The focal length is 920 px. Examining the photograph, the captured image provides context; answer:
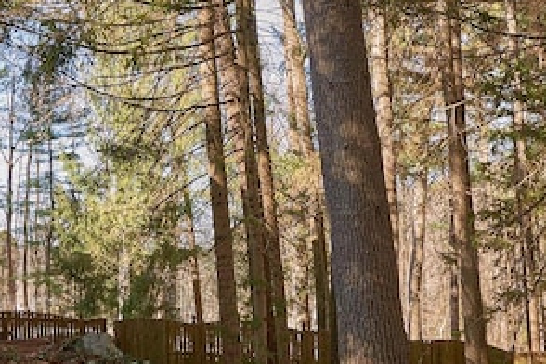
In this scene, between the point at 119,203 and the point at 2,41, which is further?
the point at 119,203

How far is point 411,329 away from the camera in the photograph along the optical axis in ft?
69.1

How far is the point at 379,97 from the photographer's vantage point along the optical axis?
1583cm

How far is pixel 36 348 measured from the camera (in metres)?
13.3

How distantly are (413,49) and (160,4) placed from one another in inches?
239

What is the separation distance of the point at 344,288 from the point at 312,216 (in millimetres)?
8930

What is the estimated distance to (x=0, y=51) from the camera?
80.3 feet

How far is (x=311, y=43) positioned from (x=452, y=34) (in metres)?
4.77

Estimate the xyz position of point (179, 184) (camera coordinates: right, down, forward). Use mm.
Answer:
(-1584, 47, 15337)

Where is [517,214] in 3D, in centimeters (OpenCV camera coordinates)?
(265, 36, 1024)

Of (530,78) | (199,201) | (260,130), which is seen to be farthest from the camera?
(199,201)

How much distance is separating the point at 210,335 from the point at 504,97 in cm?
730

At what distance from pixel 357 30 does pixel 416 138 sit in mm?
7583

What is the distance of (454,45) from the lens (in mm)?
10840

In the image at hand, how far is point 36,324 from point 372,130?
44.5 ft

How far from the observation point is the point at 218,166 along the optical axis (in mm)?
12309

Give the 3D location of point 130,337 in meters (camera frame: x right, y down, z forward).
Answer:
(-2.47, 2.70, 15.71)

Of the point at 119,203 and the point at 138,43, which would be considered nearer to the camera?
the point at 138,43

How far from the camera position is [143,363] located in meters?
14.1

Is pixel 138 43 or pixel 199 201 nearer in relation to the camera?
pixel 138 43

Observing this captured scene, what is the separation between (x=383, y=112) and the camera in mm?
15499

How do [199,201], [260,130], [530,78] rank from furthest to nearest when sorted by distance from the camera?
[199,201], [260,130], [530,78]

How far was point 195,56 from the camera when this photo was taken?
44.0ft
